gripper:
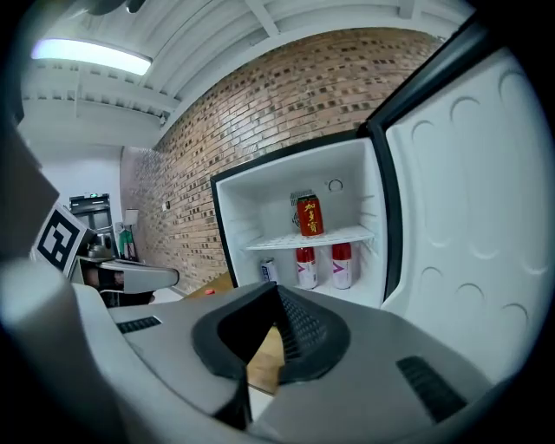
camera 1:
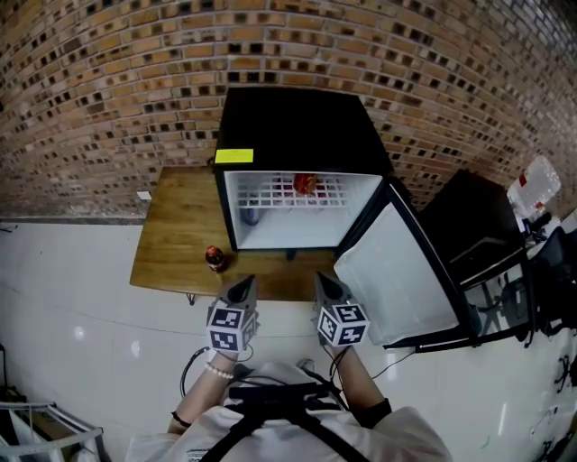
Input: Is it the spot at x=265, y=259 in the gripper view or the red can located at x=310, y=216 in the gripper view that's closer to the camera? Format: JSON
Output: {"result": "red can located at x=310, y=216 in the gripper view"}
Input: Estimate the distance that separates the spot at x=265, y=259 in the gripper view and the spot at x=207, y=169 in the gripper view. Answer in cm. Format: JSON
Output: {"result_cm": 101.1}
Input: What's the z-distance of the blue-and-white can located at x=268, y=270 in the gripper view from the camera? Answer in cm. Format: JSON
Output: {"result_cm": 41.6}
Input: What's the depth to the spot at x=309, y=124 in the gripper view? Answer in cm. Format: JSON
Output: {"result_cm": 67.5}
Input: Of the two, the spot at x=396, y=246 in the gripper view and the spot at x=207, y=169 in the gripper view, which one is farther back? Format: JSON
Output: {"result": "spot at x=207, y=169 in the gripper view"}
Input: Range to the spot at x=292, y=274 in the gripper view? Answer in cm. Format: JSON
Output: {"result_cm": 50.0}
